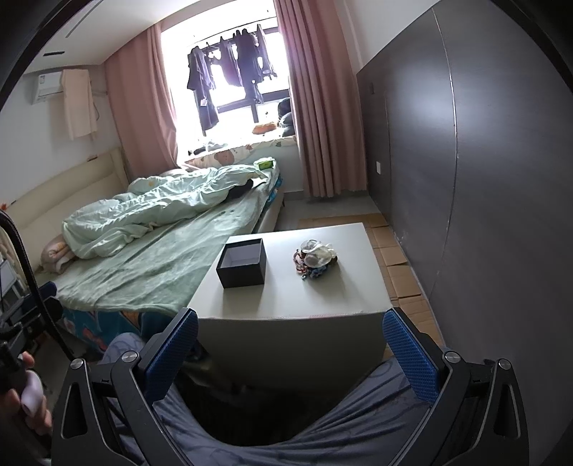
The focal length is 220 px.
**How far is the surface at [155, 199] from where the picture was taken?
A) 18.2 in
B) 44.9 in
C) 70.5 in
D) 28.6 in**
B

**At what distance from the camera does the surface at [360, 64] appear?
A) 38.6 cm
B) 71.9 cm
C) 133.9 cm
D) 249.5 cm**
C

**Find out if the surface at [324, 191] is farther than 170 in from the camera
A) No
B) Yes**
A

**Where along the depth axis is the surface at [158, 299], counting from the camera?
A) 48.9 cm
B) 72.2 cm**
A

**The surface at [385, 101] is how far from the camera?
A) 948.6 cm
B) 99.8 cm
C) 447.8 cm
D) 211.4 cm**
B

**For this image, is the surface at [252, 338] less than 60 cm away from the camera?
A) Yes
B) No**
A

